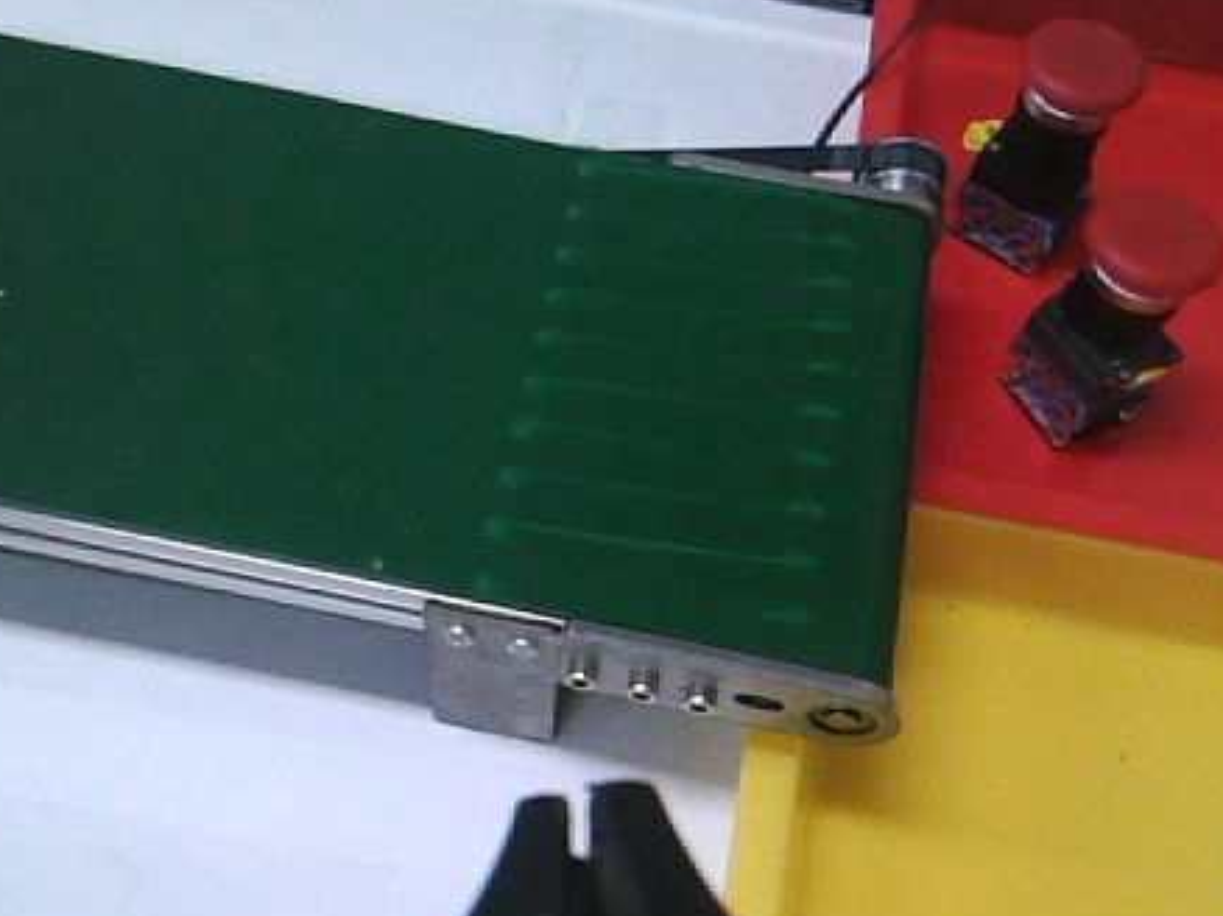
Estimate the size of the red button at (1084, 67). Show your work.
Actual size ≈ 3.5 cm
Opposite edges: (1034, 34), (1132, 99)
Apparent size = √((1132 − 1034)² + (99 − 34)²) = 118 px
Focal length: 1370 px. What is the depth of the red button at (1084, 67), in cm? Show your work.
Distance from the camera = focal length × actual size / apparent size = 1370 × 3.5 / 118 = 40.6 cm
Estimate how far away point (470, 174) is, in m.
0.387
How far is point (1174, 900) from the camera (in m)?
0.362
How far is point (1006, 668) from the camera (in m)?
0.394
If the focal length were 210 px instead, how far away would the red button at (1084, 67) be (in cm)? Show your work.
Distance from the camera = focal length × actual size / apparent size = 210 × 3.5 / 118 = 6.2 cm
